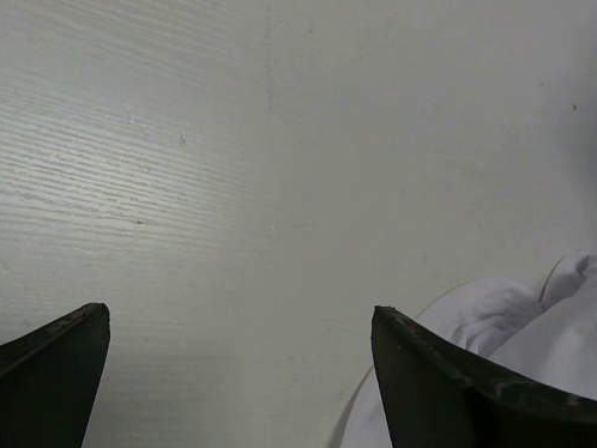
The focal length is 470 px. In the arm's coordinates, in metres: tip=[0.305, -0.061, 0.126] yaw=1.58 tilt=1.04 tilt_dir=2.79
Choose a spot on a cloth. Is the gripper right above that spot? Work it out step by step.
Cloth: at (577, 337)
Going straight down, the gripper lands at: (135, 304)
Gap right in the picture ≈ 0.279 m
Gap up in the picture ≈ -0.024 m
Picture right, in the arm's axes = (cos(yaw), sin(yaw)) = (cos(1.58), sin(1.58)) = (-0.009, 1.000)
Picture up, in the arm's axes = (-sin(yaw), cos(yaw)) = (-1.000, -0.009)
Move = gap right × picture right + gap up × picture up = 0.279 × (-0.009, 1.000) + (-0.024) × (-1.000, -0.009) = (0.021, 0.279) m
Target = tip + move = (0.305, -0.061) + (0.021, 0.279) = (0.326, 0.218) m
Length of the move = √(0.021² + 0.279²) = 0.280 m
Lined up (within 0.02 m)? 0.280 ≥ 0.02, so no
